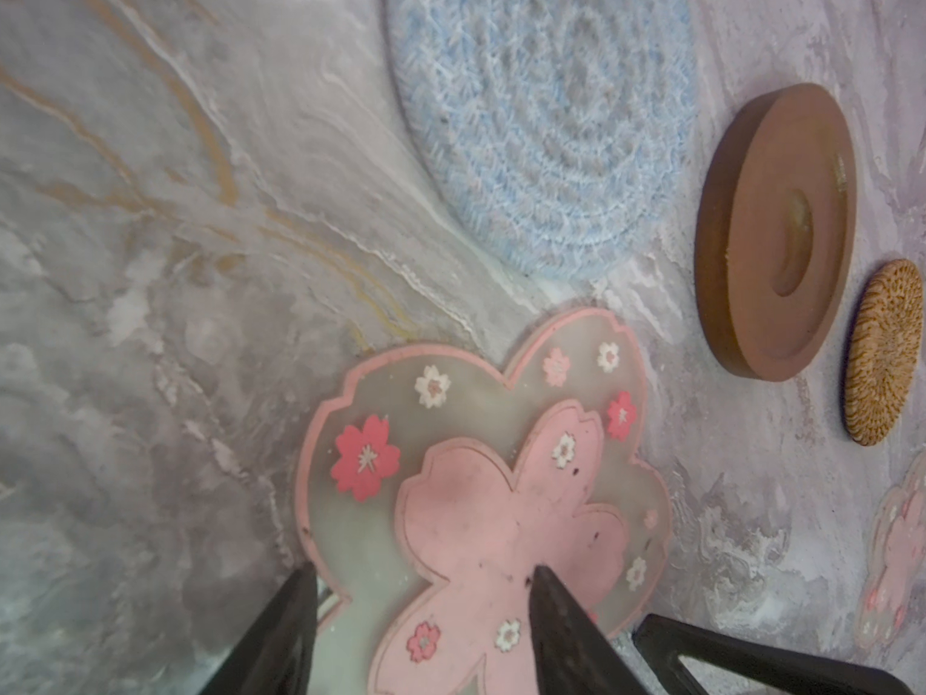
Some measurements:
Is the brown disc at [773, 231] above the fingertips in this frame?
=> Yes.
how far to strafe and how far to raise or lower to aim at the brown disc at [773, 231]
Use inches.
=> 5.6 inches right and 2.2 inches up.
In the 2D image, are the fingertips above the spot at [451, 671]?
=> Yes.
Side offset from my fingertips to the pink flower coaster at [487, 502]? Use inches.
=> 0.8 inches right, approximately.
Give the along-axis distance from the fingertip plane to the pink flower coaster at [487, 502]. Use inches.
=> About 1.1 inches along the axis.
